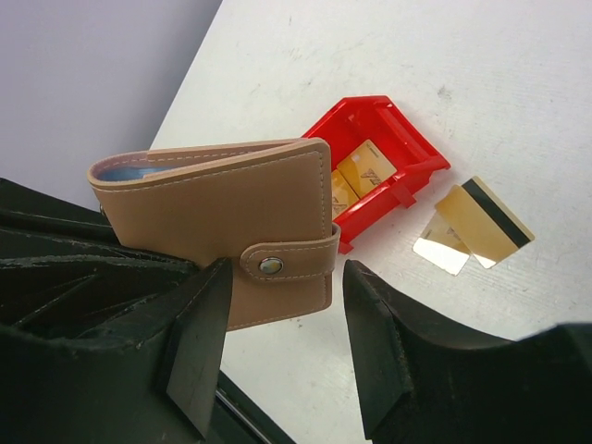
Input: Estimate the actual length of the gold credit card near (492,231). Reply in plain English.
Output: It measures roughly 8.7 centimetres.
Input: Width across the gold credit card near (492,231), please. Reply in plain English.
Output: That'd be about 5.4 centimetres.
Input: If you measured from the camera, would the gold credit card near (492,231) or the card holder be closer? Reply in plain English.
Output: It's the card holder.
Input: What's the as-the-crow-flies distance from the gold credit card near (492,231) to the card holder near (250,203)? Reply in plain English.
Output: Around 32.2 centimetres, point to point.
